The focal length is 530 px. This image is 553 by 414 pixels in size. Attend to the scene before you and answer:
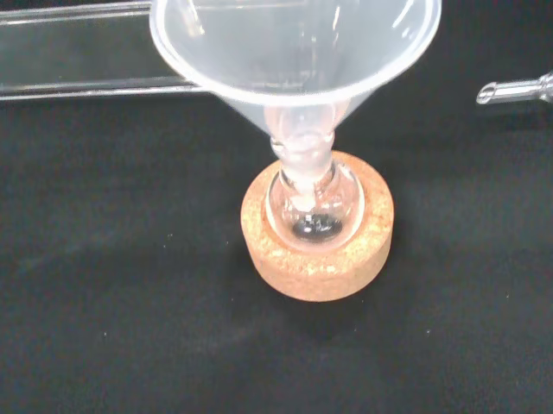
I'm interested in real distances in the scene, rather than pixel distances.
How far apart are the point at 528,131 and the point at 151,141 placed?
0.237 meters

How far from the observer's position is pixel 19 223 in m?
0.324

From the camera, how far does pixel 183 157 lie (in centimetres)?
34.1

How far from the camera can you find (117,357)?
0.883 ft

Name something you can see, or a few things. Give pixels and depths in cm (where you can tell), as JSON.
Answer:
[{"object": "funnel", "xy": [299, 52]}, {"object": "cork ring", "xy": [317, 254]}, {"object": "flask", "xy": [314, 203], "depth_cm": 24.9}]

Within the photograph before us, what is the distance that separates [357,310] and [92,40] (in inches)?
11.91

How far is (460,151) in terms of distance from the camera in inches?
12.59

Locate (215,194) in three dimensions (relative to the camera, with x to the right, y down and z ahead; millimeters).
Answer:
(-39, -8, 321)

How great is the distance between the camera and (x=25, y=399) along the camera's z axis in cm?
26.2

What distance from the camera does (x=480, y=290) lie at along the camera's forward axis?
26.9 centimetres

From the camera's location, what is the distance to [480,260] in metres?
0.278

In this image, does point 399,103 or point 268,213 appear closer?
point 268,213

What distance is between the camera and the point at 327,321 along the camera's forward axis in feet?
0.880

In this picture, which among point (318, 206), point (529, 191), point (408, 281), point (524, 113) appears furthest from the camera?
point (524, 113)

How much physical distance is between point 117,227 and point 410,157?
0.181 meters

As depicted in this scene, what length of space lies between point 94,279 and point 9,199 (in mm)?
90

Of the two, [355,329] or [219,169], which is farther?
[219,169]

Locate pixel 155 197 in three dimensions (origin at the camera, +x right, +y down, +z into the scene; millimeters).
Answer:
(-76, -7, 325)
